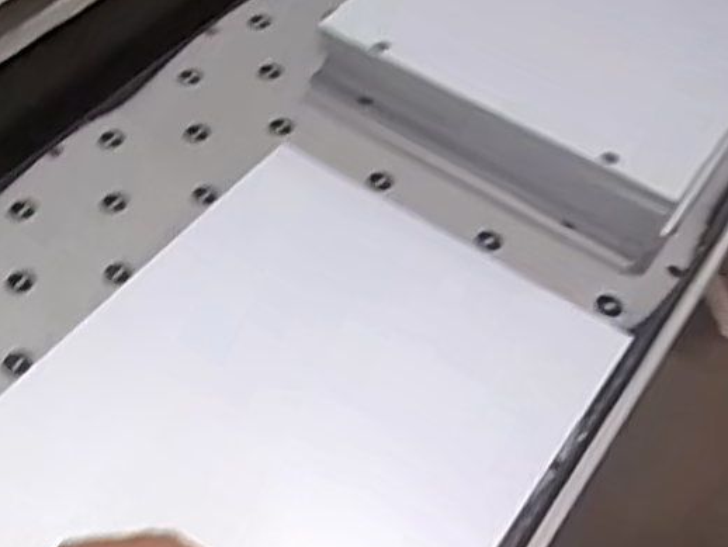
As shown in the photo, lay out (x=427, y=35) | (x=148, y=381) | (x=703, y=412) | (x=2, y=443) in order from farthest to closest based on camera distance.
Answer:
(x=703, y=412) > (x=427, y=35) > (x=148, y=381) > (x=2, y=443)

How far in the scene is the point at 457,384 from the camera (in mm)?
731

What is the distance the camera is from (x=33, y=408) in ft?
2.094

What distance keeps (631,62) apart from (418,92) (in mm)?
407

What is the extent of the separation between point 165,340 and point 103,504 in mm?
126

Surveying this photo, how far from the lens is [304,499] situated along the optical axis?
0.743 m

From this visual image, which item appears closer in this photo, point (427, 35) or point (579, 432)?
point (579, 432)

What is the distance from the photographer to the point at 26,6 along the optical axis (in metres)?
0.688

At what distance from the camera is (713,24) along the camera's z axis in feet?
3.263

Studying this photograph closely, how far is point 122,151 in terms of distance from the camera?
2.513 ft

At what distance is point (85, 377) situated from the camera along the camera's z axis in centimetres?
66.0

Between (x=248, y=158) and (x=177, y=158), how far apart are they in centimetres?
5.7

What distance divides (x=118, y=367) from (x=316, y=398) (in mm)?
156

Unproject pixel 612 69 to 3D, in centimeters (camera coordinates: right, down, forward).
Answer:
(26.5, -22.0, 107.6)

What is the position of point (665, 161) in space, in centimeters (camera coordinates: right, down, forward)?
(35.5, -13.4, 118.8)

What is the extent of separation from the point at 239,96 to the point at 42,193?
19.1 cm

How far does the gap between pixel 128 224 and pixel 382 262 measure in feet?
0.648

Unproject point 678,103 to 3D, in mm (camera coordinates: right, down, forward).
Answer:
(345, -188, 1109)

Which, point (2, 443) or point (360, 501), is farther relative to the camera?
point (360, 501)

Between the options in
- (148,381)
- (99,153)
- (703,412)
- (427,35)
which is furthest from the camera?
(703,412)

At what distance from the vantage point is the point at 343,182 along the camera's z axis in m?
0.740

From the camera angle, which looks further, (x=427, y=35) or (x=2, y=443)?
(x=427, y=35)

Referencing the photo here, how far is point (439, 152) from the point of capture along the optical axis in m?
0.779
